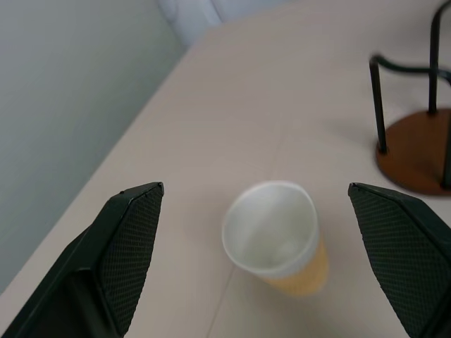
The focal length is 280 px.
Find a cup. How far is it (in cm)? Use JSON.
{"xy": [271, 236], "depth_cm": 23.8}
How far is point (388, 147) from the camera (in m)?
0.28
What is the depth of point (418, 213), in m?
0.07
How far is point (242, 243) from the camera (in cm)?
21.6
